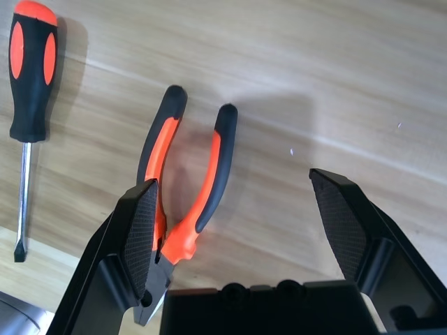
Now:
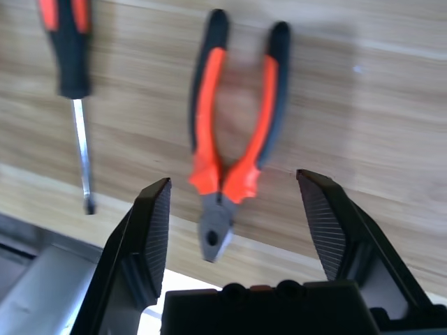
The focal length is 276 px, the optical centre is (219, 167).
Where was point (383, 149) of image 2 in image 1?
[312, 224]
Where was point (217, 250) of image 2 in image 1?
[150, 313]
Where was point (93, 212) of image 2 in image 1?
[23, 259]
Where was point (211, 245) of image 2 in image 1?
[145, 306]
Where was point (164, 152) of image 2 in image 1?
[110, 204]
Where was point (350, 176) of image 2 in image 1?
[283, 245]
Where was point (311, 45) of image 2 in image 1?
[254, 126]
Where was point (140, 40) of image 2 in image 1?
[103, 99]
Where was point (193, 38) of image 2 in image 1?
[152, 105]
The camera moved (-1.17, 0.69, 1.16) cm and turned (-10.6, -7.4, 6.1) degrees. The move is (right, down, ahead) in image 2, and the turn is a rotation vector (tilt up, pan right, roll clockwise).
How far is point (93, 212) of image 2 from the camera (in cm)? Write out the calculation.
Match in image 1: (23, 259)
Lens distortion: small
With the camera's turn undone = (23, 259) rotated by (10.6, 7.4, -6.1) degrees = (86, 216)
Disparity in x = 86 - 93 = -7 px, too small to triangulate
Depth by eye ≈ 22.7 cm
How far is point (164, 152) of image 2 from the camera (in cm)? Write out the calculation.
Match in image 1: (110, 204)
Lens distortion: small
With the camera's turn undone = (110, 204) rotated by (10.6, 7.4, -6.1) degrees = (152, 161)
Disparity in x = 152 - 164 = -12 px
Pixels from centre = 152 - 219 = -67 px
Depth = (focal length × move right - pixels from centre × move ahead) / disparity = (276 × (-1.17) - (-67) × 1.16) / (-12) = (-322.92 - (-77.72)) / (-12) = -245.2 / (-12) = 20.4 cm
